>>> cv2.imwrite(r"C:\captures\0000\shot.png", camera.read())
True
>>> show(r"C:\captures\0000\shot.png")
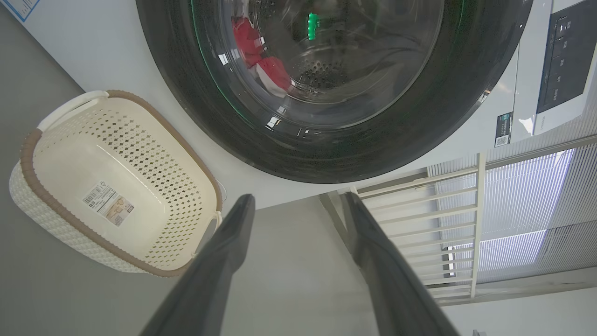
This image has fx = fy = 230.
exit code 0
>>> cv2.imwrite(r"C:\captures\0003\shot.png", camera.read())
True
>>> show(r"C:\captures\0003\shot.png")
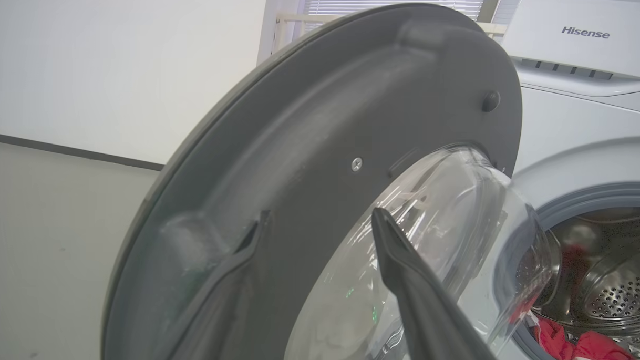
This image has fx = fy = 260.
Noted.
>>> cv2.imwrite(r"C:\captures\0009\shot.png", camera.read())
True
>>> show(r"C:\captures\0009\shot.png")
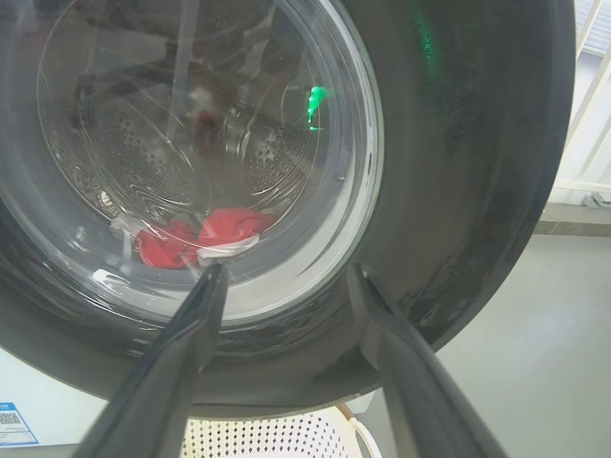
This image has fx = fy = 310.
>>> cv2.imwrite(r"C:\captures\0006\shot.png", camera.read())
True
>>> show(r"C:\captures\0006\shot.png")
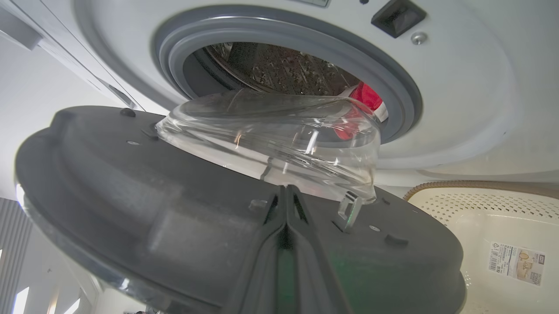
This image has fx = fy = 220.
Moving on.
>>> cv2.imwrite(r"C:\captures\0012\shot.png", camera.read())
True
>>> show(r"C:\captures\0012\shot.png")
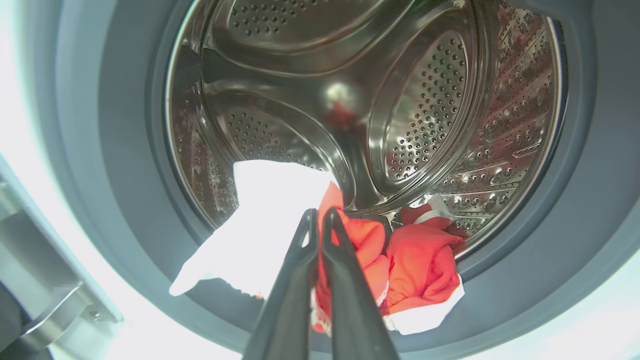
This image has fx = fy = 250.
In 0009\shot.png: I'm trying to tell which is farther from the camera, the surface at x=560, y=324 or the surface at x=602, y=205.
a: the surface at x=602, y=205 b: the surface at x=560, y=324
a
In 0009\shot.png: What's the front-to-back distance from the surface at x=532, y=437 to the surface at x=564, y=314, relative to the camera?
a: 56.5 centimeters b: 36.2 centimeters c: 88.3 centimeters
b
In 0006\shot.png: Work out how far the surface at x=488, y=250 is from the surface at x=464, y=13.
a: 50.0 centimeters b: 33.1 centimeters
a
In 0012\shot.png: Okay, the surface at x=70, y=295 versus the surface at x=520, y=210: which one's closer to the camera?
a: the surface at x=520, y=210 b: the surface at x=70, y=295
b
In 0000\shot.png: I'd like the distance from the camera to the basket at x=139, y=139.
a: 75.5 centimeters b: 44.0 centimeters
b
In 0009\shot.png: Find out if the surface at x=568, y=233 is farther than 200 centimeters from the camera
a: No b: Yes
a
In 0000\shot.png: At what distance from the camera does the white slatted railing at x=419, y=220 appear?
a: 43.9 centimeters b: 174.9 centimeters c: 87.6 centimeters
b
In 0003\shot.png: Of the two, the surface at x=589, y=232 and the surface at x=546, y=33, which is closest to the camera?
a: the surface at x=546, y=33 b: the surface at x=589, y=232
a
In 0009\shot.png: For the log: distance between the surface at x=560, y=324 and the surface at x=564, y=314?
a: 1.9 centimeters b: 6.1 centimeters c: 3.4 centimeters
b
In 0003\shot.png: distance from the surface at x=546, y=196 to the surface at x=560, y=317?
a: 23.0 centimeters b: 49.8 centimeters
b
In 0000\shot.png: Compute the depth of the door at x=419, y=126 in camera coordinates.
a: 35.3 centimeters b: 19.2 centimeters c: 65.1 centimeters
a
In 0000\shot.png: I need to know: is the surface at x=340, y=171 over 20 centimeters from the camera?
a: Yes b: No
a
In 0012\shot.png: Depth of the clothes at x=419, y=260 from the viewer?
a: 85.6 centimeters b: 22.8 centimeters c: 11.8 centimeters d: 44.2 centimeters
b
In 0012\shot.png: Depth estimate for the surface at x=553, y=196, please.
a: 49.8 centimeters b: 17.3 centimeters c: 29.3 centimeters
b
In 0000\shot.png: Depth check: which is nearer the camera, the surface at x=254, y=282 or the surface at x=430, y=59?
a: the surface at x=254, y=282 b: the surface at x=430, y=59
b
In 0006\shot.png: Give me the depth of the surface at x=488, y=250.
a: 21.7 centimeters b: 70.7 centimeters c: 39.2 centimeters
c
